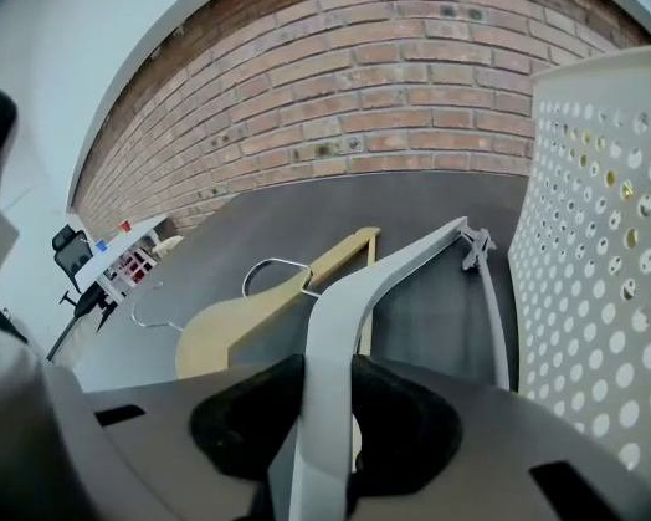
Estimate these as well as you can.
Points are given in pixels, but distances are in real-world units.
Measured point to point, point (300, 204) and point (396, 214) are 23.6 cm apart.
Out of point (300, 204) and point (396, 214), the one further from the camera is point (300, 204).
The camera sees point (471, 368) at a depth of 12.0 cm.
